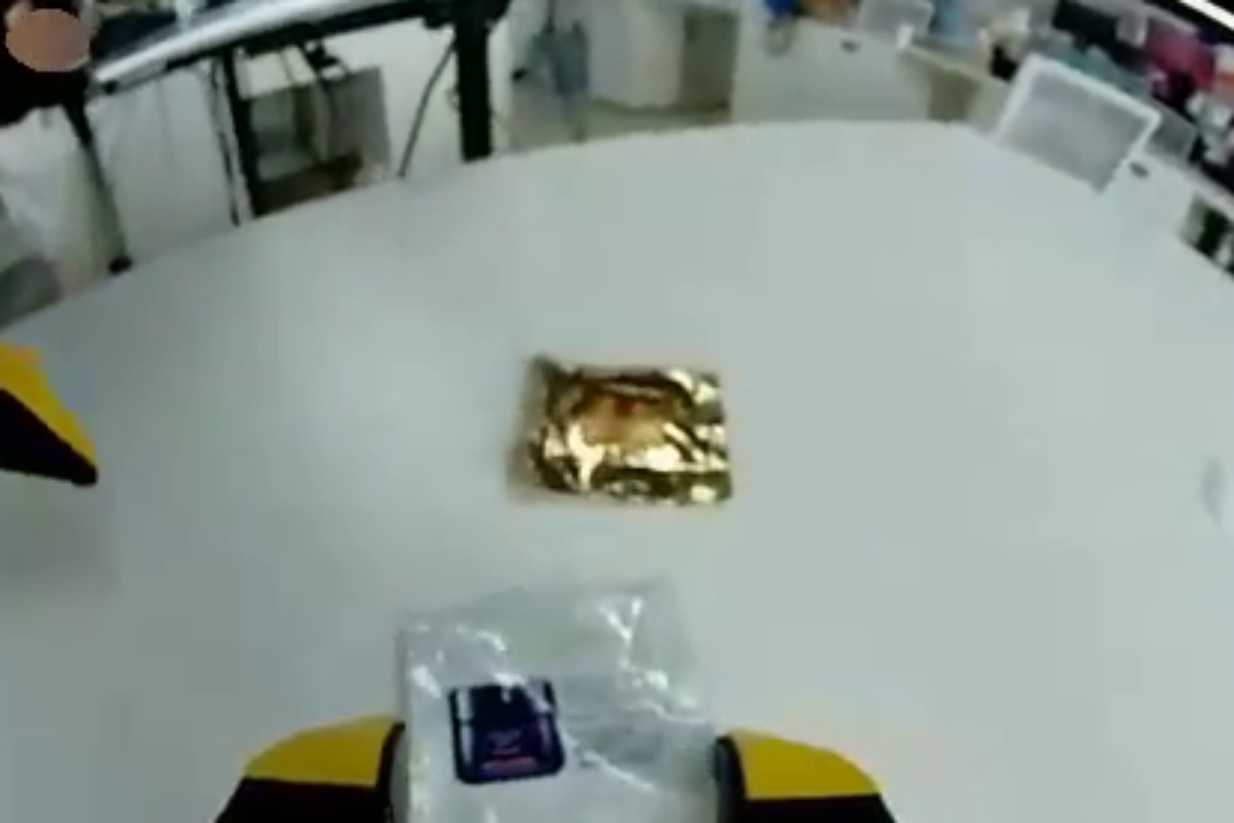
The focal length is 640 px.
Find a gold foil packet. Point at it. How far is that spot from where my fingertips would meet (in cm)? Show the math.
Where the fingertips would meet: pixel (618, 701), depth: about 12.8 cm
Gold foil packet: pixel (627, 433), depth: about 19.0 cm
Forward = object depth - fingertip depth = 19.0 - 12.8 = 6.2 cm
Right of the fingertips: about 0.7 cm
Down from the fingertips: about -5.8 cm
Straight-line distance = sqrt(forward^2 + right^2 + down^2) = sqrt(6.2^2 + 0.7^2 + (-5.8)^2) = 8.5 cm
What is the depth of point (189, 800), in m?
0.10
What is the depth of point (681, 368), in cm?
21.8
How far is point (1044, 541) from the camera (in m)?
0.16
